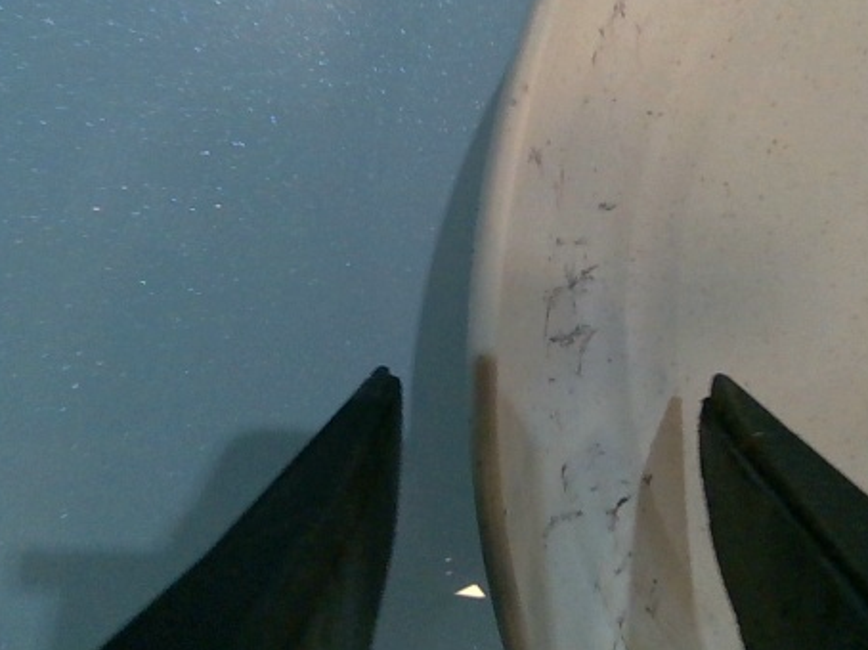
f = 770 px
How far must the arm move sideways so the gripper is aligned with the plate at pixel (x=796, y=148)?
right 40 mm
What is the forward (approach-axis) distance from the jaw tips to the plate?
around 33 mm
